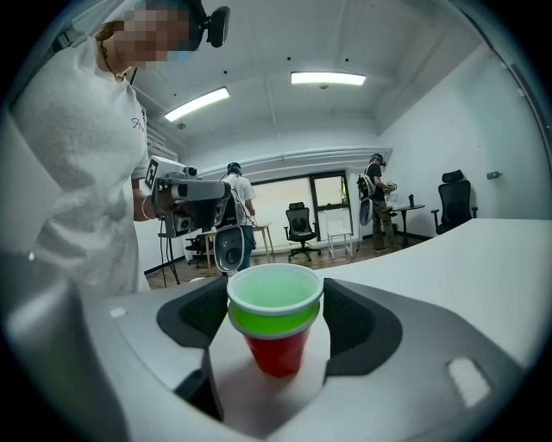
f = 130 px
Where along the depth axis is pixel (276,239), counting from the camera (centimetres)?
342.7 centimetres
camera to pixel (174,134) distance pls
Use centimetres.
260.9 centimetres
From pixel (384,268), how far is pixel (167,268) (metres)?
3.953 metres
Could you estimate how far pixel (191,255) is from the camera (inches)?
122.5 inches
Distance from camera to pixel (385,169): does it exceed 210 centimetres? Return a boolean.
True
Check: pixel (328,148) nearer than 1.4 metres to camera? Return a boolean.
False
